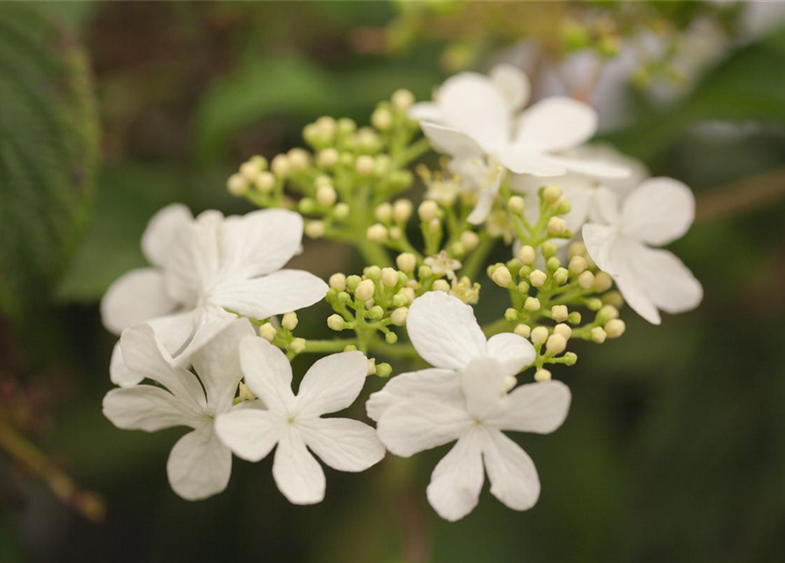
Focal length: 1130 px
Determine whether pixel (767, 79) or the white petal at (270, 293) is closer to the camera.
white petal at (270, 293)
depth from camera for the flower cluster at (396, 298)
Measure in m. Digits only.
0.139
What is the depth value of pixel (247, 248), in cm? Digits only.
15.3
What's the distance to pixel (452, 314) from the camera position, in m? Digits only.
0.136
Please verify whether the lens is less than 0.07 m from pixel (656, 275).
No
